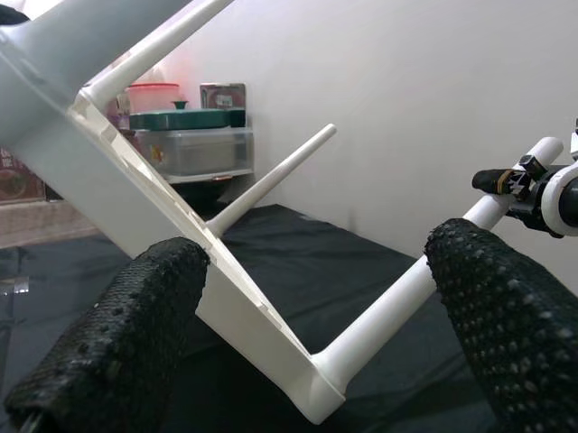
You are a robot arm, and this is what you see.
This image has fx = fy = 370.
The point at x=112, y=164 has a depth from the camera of 19 cm.
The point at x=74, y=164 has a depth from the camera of 18 cm.
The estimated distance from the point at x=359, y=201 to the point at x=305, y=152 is 22 cm.
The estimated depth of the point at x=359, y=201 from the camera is 93 cm.
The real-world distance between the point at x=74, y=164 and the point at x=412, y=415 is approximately 39 cm.
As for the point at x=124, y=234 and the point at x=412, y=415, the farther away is the point at x=412, y=415.
